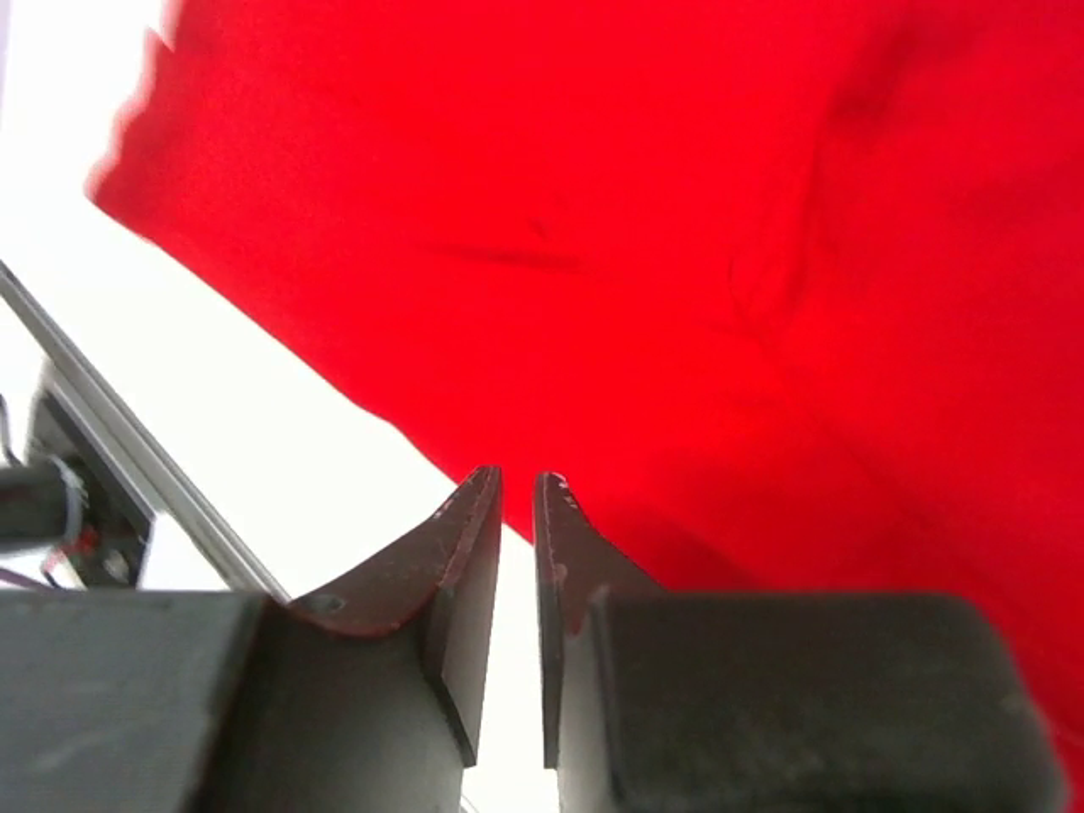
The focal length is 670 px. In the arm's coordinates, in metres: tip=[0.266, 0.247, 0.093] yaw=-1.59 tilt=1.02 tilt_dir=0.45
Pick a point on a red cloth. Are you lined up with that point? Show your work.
Red cloth: at (676, 256)
Spot straight below the gripper: (674, 464)
Gap right in the image: about 0.002 m
Gap up in the image: about 0.066 m
Image right, in the arm's axes = (cos(yaw), sin(yaw)) = (cos(-1.59), sin(-1.59)) = (-0.019, -1.000)
Image up, in the arm's axes = (-sin(yaw), cos(yaw)) = (1.000, -0.019)
Move = gap right * image right + gap up * image up = 0.002 * (-0.019, -1.000) + 0.066 * (1.000, -0.019) = (0.066, -0.003) m
Target = tip + move = (0.266, 0.247) + (0.066, -0.003) = (0.332, 0.244) m
Length of the move = sqrt(0.066^2 + (-0.003)^2) = 0.066 m
Lined up (within 0.02 m)? 0.066 >= 0.02, so no
